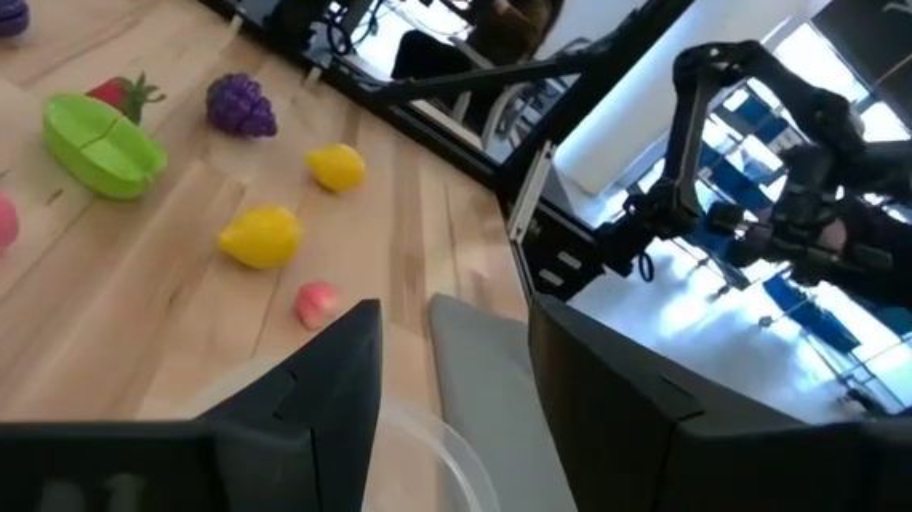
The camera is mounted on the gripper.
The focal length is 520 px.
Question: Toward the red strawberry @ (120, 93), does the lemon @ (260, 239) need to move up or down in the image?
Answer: up

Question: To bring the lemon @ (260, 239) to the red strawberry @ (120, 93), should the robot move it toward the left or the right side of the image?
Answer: left

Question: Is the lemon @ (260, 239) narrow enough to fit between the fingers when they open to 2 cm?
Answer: no

